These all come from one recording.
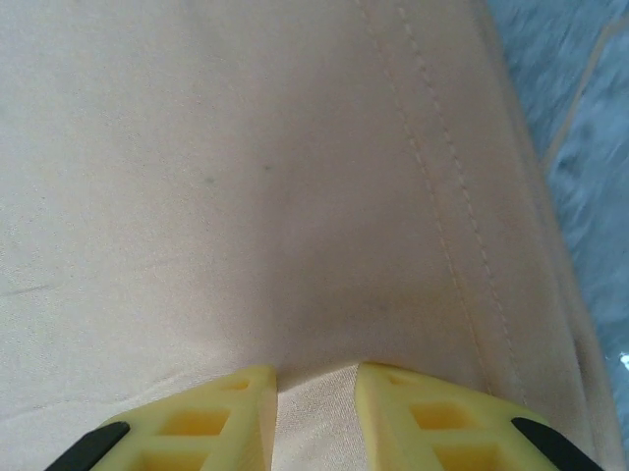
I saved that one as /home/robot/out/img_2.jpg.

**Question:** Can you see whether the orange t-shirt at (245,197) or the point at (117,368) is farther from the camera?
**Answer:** The point at (117,368).

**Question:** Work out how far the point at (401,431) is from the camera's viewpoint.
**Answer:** 61 mm or so.

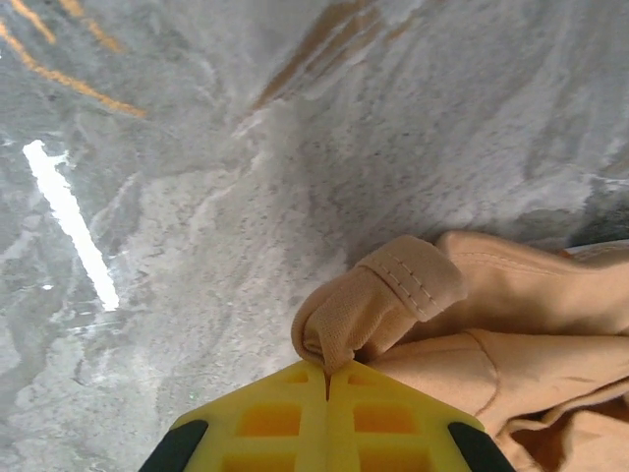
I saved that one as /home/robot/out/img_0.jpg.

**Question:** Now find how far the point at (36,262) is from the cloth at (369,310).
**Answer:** I'd say 81 mm.

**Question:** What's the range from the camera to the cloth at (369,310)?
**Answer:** That's 91 mm.

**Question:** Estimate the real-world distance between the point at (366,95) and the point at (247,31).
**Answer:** About 27 mm apart.

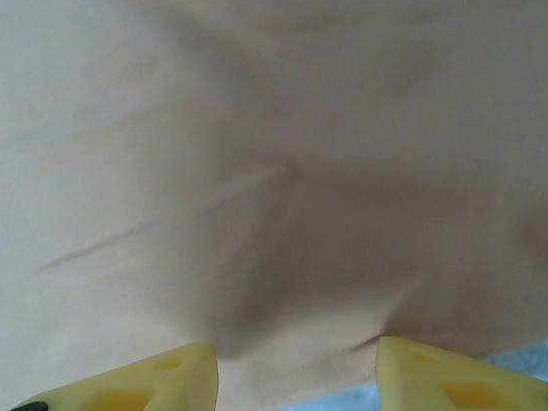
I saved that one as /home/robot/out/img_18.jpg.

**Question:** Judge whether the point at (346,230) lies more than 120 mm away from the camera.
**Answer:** no

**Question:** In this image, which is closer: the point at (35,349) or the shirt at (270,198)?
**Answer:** The shirt at (270,198) is in front.

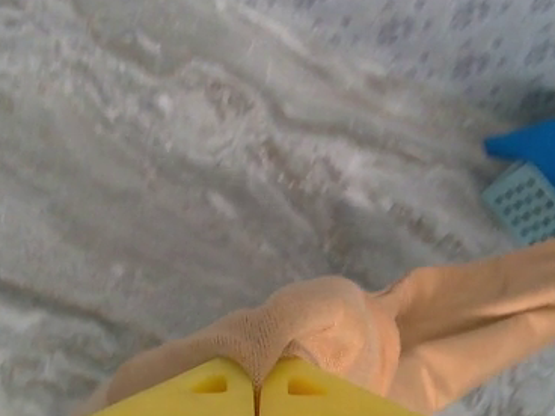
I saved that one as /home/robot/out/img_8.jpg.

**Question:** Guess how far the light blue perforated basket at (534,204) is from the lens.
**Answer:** 646 mm.

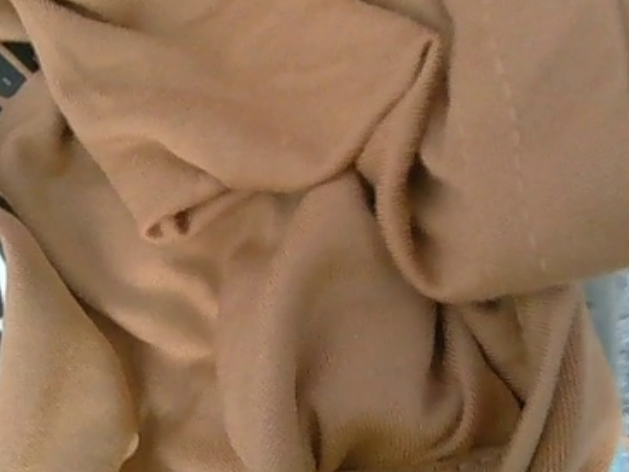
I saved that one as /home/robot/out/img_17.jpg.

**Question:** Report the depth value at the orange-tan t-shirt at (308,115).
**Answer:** Somewhere near 97 mm.

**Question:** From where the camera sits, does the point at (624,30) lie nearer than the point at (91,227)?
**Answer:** yes

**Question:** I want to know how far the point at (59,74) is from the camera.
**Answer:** It's roughly 104 mm from the lens.

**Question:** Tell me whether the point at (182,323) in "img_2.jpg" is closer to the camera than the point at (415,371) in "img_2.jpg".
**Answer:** no

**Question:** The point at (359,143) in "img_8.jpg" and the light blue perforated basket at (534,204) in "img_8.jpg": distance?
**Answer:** Looks like 197 mm.

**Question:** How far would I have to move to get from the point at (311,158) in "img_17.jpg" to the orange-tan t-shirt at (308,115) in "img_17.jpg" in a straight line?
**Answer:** Around 6 mm.

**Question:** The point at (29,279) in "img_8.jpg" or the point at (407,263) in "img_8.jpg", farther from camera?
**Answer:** The point at (407,263) in "img_8.jpg" sits farther back.

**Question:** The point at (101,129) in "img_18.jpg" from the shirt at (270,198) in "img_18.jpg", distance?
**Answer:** Around 43 mm.

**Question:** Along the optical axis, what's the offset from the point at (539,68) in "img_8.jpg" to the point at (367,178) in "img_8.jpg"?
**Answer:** Just about -118 mm.

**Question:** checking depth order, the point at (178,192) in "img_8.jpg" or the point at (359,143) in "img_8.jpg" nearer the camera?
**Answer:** I'd say the point at (178,192) in "img_8.jpg".

